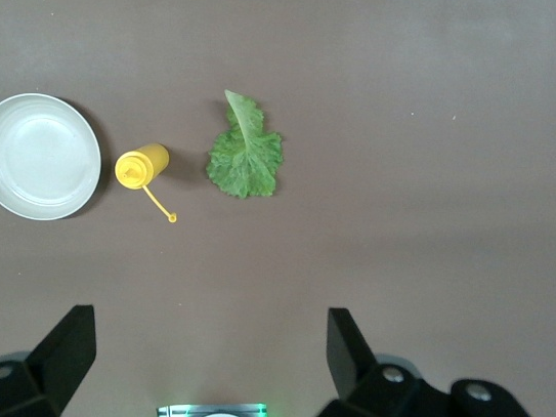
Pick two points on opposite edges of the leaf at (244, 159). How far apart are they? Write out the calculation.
True size ≈ 14.2 cm
Endpoints: (235, 196), (258, 108)
Size in pixels = sqrt((258 - 235)^2 + (196 - 108)^2) = 91 px
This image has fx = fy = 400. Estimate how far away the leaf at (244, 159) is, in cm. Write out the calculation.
Distance = focal length * true size / size in pixels = 400 * 14.2 / 91 = 62.4 cm
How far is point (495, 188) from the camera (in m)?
0.626
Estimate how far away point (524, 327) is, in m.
0.667
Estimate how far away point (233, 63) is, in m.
0.603
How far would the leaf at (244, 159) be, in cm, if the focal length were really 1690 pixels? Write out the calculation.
Distance = focal length * true size / size in pixels = 1690 * 14.2 / 91 = 263.7 cm
